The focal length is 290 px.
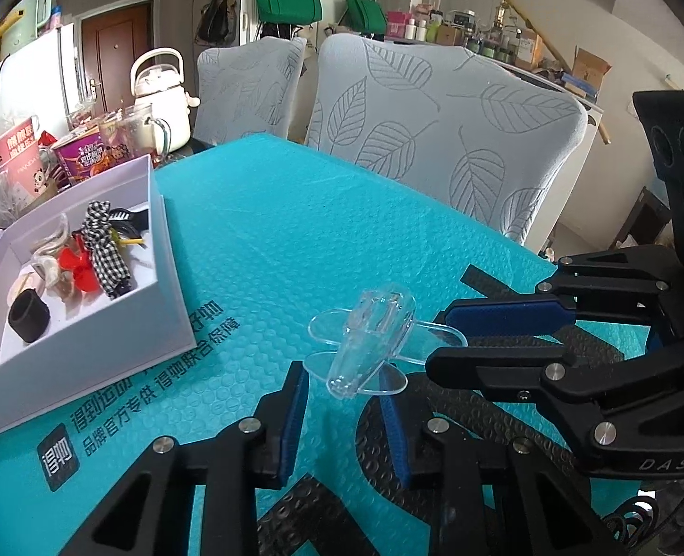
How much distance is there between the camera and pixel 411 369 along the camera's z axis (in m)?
0.160

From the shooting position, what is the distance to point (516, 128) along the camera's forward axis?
0.316 meters

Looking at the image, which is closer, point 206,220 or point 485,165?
point 206,220

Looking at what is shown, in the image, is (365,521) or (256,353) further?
(256,353)

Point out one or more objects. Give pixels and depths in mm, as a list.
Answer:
- mat (295, 221): 253 mm

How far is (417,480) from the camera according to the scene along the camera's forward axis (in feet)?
0.199

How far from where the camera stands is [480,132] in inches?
13.73

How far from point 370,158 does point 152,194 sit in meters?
0.336

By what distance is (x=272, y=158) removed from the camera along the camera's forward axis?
334mm

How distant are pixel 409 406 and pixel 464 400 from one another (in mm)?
84

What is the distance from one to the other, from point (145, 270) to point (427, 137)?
1.323 feet

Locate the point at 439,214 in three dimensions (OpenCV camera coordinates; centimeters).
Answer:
(9.5, -6.3, 26.9)

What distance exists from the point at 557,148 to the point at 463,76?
184mm

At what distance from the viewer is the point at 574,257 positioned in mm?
112

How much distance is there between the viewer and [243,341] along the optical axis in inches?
6.47

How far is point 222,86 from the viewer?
25.19 inches

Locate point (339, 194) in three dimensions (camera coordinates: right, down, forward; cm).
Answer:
(-0.2, -8.5, 28.7)

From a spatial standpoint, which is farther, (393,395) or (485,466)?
(393,395)
